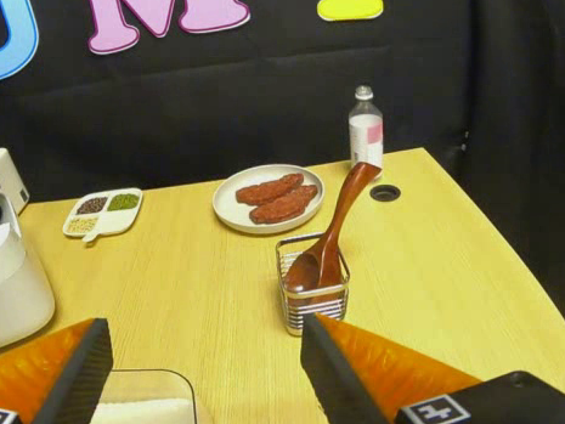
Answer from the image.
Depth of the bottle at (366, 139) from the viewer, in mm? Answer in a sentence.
In this image, the depth of the bottle at (366, 139) is roughly 685 millimetres.

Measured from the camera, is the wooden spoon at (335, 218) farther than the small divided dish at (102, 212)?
nope

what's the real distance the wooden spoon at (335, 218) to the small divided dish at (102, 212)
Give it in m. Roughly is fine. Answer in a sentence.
A straight line from the wooden spoon at (335, 218) to the small divided dish at (102, 212) would be 0.50 metres long.

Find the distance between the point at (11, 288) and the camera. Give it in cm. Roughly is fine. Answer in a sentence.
In camera coordinates, the point at (11, 288) has a depth of 41 centimetres.

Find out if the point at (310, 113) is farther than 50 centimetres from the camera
yep

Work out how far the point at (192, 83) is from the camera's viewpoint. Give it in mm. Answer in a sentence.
The point at (192, 83) sits 798 millimetres from the camera.

